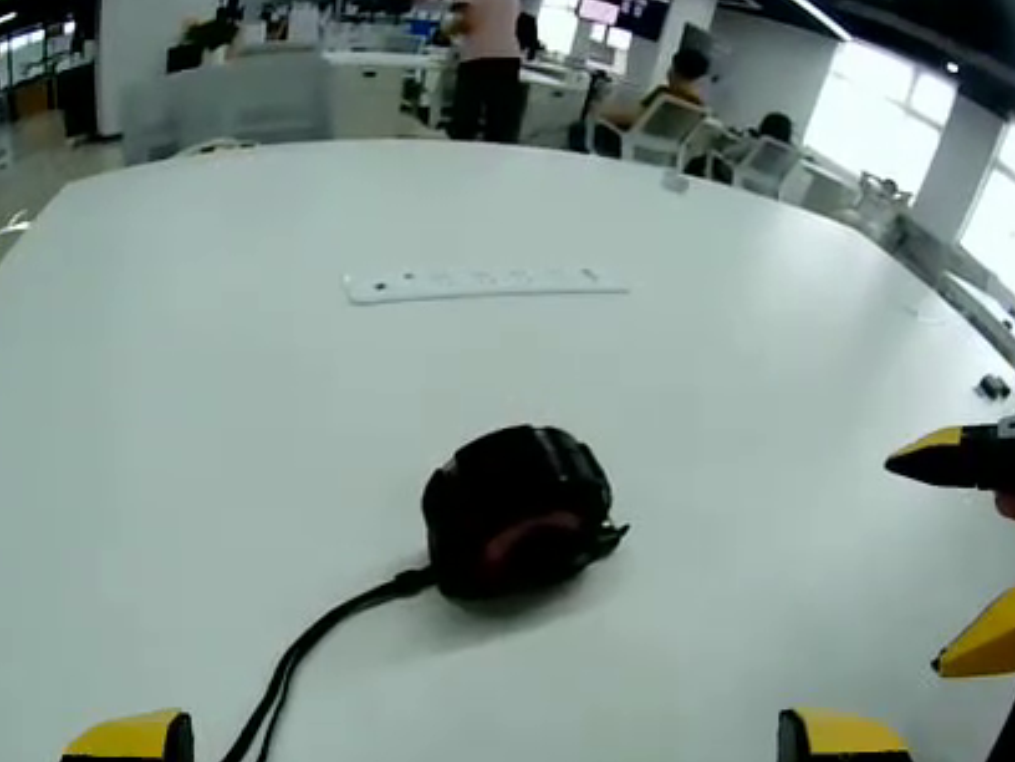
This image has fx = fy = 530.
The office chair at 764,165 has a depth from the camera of 304 cm.
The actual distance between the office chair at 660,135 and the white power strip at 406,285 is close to 294 cm.
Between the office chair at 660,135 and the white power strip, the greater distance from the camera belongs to the office chair.
